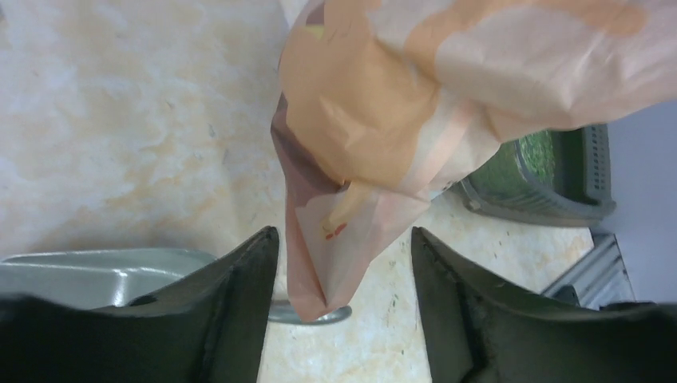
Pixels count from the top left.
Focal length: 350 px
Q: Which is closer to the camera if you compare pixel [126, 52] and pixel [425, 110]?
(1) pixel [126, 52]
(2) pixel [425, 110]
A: 2
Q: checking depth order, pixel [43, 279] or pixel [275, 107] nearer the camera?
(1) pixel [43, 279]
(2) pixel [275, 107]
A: 1
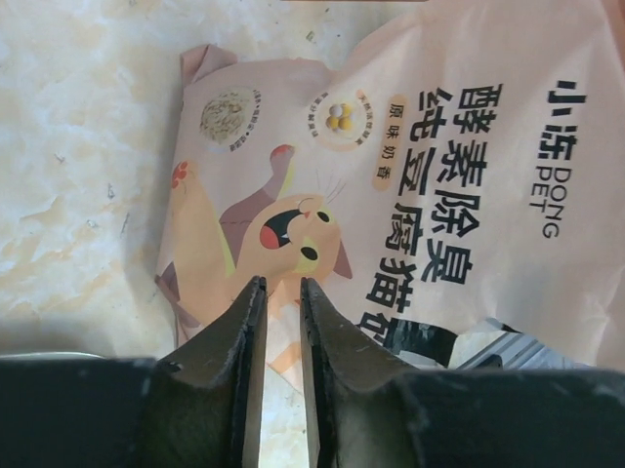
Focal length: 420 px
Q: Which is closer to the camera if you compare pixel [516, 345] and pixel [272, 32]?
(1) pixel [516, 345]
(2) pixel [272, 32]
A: 2
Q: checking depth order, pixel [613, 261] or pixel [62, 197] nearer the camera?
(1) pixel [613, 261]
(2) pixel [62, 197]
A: 1
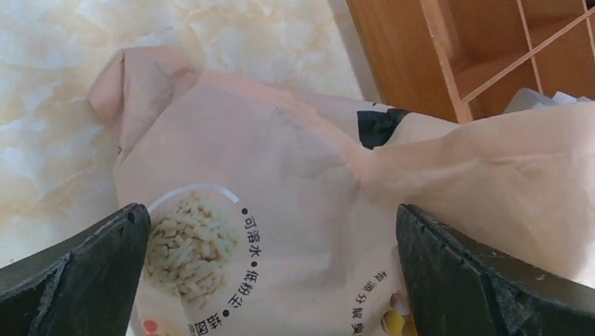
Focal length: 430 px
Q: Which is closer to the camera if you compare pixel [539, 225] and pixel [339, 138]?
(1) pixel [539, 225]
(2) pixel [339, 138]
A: 1
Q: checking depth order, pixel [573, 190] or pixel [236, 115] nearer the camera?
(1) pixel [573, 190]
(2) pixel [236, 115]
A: 1
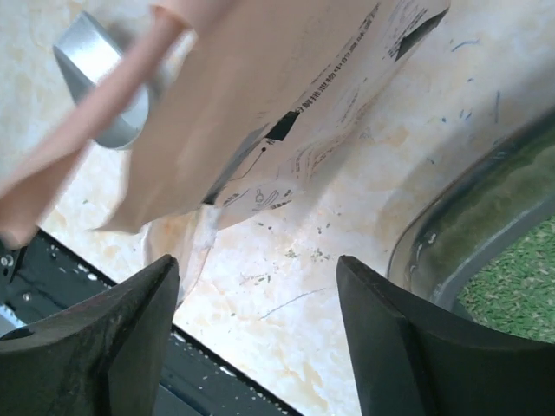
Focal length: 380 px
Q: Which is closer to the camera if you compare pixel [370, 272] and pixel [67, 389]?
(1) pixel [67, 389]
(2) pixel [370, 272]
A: 1
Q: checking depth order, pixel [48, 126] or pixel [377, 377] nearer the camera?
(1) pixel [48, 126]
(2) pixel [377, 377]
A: 2
